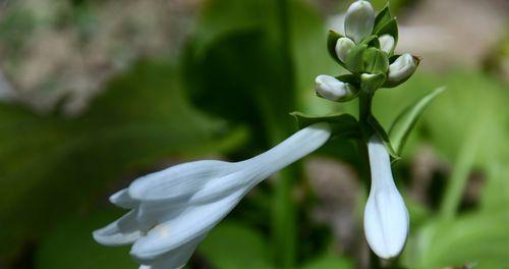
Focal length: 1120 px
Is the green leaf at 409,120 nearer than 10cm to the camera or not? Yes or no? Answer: no
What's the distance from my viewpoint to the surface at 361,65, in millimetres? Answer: About 255mm from the camera.
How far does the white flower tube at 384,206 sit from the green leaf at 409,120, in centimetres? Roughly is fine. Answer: Estimated: 4cm.
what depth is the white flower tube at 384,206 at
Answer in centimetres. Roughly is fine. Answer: It's roughly 24cm from the lens.
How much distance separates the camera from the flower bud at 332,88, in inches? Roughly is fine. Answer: Roughly 10in from the viewpoint.
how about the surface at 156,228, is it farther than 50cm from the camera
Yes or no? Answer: no
